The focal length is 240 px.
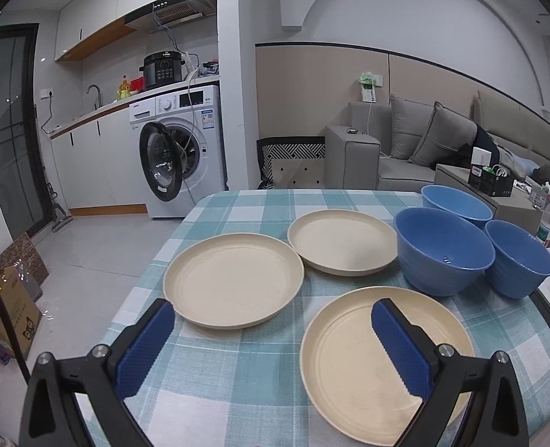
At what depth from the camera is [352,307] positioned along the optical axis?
25.7cm

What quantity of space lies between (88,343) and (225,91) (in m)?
1.414

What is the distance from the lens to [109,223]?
1.549 metres

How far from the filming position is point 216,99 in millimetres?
1166

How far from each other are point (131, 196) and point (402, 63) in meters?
2.394

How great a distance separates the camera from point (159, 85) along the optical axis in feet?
3.847

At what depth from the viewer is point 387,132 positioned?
149.2cm

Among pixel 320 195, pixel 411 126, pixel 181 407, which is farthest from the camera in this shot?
pixel 411 126

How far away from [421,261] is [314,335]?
0.151 meters

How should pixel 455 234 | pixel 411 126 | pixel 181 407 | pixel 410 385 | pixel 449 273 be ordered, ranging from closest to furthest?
pixel 410 385, pixel 181 407, pixel 449 273, pixel 455 234, pixel 411 126

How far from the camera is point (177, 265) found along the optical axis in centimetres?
33.5

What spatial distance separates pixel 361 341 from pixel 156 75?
164.0 cm

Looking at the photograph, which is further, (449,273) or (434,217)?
(434,217)

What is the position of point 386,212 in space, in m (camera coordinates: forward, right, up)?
(0.514, 0.266, 0.027)

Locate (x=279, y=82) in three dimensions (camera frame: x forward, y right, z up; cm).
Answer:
(155.7, 4.0, 107.2)

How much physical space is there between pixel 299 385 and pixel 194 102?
1.361 meters

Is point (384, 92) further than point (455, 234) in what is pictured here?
Yes

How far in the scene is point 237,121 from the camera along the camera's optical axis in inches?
48.51

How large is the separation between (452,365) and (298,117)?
6.060 ft

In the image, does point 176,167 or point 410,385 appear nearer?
point 410,385

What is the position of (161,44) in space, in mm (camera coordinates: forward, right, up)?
(1421, -980, 1578)

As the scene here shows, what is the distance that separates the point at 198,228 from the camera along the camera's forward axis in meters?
0.480

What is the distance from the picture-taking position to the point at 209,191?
1.408m
